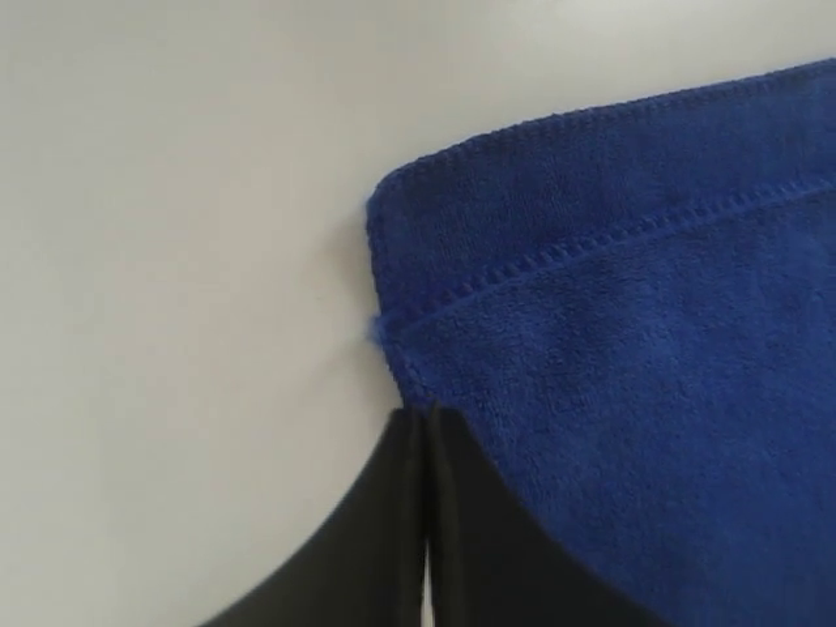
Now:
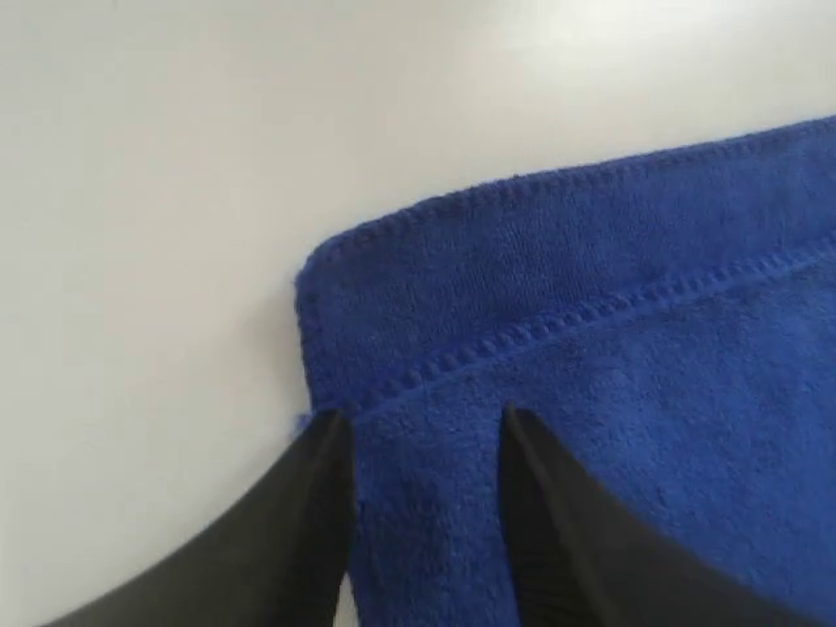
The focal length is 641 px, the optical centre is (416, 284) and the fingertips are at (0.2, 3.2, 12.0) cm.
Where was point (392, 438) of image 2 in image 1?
[448, 337]
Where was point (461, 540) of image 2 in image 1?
[508, 418]
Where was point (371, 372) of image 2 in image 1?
[429, 285]
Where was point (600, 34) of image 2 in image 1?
out of view
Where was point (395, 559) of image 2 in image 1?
[454, 432]
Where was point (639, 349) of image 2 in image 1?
[664, 264]
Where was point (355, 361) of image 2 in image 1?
[416, 275]
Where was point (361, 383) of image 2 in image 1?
[421, 293]
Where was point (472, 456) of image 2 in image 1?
[517, 352]
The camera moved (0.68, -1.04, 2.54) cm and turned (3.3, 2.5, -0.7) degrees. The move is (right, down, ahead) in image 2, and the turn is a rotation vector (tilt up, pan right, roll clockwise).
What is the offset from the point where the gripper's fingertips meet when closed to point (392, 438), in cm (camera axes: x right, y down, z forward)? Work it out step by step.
In image 1: (448, 337)
Lens distortion: small
With the camera's turn undone = (448, 337) rotated by (-3.3, -2.5, 0.7) degrees = (419, 375)
Disparity in y = 375 - 438 = -63 px
Pixels from centre = 375 - 284 = 91 px
Depth = (focal length * move down - pixels from centre * move ahead) / disparity = (641 * (-1.04) - 91 * 2.54) / (-63) = (-666.64 - 231.14) / (-63) = -897.78 / (-63) = 14.3 cm
Right of the camera = (x - centre x) * depth / focal length = (392 - 416) * 14.3 / 641 = -0.5 cm
Down from the camera = (y - centre y) * depth / focal length = (438 - 284) * 14.3 / 641 = 3.4 cm
From the fingertips = (right, down, depth) - fingertips = (-0.5, 3.4, 14.3) - (0.2, 3.2, 12.0) = (-0.7, 0.2, 2.3) cm
Between the fingers? no
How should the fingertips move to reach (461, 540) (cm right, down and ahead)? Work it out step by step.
In image 1: (508, 418)
Lens distortion: small
With the camera's turn undone = (508, 418) rotated by (-3.3, -2.5, 0.7) degrees = (479, 457)
Disparity in y = 457 - 540 = -83 px
Pixels from centre = 457 - 284 = 173 px
Depth = (focal length * move down - pixels from centre * move ahead) / disparity = (641 * (-1.04) - 173 * 2.54) / (-83) = (-666.64 - 439.42) / (-83) = -1106.06 / (-83) = 13.3 cm
Right of the camera = (x - centre x) * depth / focal length = (461 - 416) * 13.3 / 641 = 0.9 cm
Down from the camera = (y - centre y) * depth / focal length = (540 - 284) * 13.3 / 641 = 5.3 cm
From the fingertips = (right, down, depth) - fingertips = (0.9, 5.3, 13.3) - (0.2, 3.2, 12.0) = (0.7, 2.1, 1.3) cm
Between the fingers? no
